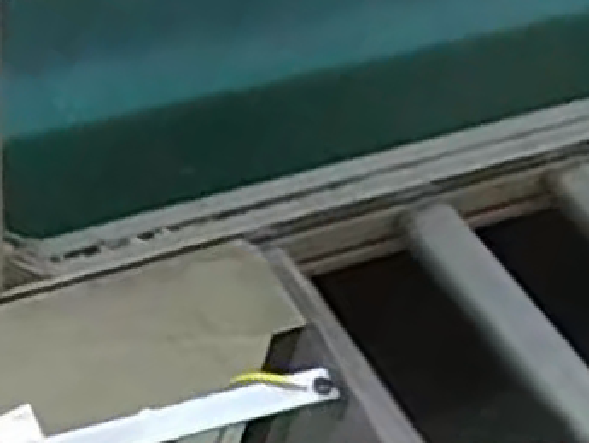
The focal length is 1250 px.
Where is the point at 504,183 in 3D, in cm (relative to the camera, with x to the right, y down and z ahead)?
(17.6, -3.1, 106.8)

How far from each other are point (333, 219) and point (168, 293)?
0.541ft

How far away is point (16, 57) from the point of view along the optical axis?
1.021 metres

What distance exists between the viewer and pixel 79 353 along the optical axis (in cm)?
84.8

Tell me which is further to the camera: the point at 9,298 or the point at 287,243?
the point at 287,243

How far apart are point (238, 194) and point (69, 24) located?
23.9 centimetres

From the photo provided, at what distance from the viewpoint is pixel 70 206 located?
0.906 meters

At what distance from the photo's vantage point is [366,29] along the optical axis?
3.950 feet

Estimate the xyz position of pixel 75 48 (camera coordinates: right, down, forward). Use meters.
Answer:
(-0.187, -0.148, 1.063)

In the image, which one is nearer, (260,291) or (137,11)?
(260,291)

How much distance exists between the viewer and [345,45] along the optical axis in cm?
118.7

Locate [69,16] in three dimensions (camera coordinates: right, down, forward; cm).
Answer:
(-19.6, -17.8, 107.7)

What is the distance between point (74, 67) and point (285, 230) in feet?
0.794

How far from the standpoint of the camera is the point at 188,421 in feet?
1.430

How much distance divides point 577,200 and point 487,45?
0.541ft

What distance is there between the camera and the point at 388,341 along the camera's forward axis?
112.6 centimetres

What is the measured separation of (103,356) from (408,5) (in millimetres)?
545

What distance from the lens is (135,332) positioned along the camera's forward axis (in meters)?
0.867

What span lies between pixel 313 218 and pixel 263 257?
0.248ft

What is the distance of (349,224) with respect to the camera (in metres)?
0.993

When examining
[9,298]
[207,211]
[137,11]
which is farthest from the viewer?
[137,11]

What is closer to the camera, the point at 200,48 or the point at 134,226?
the point at 134,226

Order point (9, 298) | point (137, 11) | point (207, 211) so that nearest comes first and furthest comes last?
1. point (9, 298)
2. point (207, 211)
3. point (137, 11)
